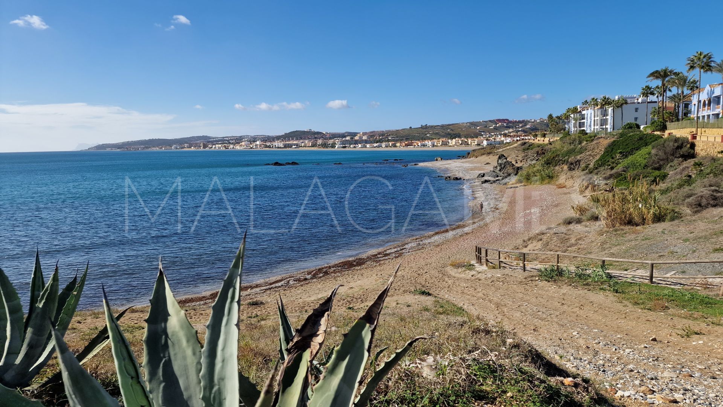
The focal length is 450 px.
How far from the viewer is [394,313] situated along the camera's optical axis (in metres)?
10.8

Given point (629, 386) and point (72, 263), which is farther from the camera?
point (72, 263)

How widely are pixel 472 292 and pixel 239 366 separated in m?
9.10

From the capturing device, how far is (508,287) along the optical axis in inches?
506

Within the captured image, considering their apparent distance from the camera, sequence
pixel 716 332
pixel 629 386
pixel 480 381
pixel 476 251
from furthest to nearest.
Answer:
pixel 476 251, pixel 716 332, pixel 629 386, pixel 480 381

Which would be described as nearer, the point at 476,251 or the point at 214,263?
the point at 476,251

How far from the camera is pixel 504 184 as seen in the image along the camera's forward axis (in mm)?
51062

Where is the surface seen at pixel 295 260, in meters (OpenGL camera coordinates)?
(-3.38, -2.94, -23.36)

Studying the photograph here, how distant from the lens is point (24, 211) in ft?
144

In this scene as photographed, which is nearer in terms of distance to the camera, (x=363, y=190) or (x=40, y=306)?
(x=40, y=306)

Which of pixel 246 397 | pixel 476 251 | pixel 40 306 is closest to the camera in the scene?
pixel 246 397

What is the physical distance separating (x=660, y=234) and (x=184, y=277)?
18.8m

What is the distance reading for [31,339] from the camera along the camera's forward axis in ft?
9.30

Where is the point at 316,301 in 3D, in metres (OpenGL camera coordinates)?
(-1.49, -3.26, -15.12)

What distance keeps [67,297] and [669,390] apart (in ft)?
20.7

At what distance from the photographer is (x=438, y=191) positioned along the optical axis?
50.7 metres

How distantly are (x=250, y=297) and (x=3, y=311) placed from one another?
47.2 ft

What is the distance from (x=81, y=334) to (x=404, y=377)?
10.5 metres

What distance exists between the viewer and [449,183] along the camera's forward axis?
2302 inches

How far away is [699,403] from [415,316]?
5629 mm

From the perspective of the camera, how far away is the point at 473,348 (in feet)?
17.6

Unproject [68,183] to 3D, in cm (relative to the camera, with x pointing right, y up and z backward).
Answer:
(-4933, 333, -7638)

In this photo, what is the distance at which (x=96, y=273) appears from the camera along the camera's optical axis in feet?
68.2
